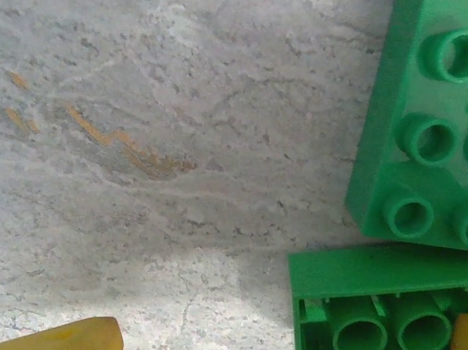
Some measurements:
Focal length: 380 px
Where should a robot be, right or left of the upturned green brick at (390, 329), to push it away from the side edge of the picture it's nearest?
right

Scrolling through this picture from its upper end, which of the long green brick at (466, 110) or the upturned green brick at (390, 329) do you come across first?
the long green brick

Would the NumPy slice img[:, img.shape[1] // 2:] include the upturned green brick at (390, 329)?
yes

